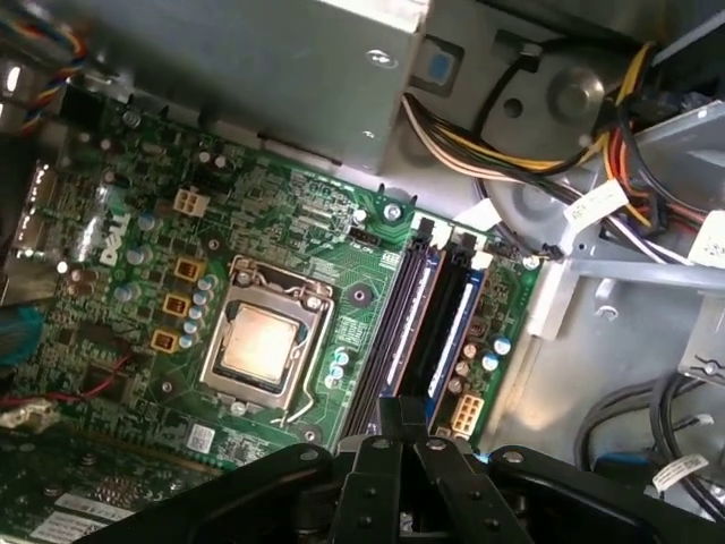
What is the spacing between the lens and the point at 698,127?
0.480 ft

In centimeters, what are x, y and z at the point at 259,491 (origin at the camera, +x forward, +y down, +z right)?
(9.2, 4.4, -2.1)

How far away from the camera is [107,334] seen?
8.49 inches

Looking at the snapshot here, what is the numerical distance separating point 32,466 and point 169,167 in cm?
14.2

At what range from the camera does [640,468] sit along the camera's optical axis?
0.748 feet

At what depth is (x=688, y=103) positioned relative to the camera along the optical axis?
152mm

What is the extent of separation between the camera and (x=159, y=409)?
0.729 feet

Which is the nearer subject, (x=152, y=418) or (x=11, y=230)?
(x=11, y=230)

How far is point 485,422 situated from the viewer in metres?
0.233

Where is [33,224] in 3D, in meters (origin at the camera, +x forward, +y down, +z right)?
(0.214, -0.025, -0.159)

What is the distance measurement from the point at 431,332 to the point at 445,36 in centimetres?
14.6

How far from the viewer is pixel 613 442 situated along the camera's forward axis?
0.802ft

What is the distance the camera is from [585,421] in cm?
23.9

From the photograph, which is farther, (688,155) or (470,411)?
(470,411)

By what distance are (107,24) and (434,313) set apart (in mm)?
157

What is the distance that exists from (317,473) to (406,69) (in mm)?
90

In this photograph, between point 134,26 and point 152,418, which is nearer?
point 134,26

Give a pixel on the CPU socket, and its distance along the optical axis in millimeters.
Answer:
(266,341), 216 millimeters
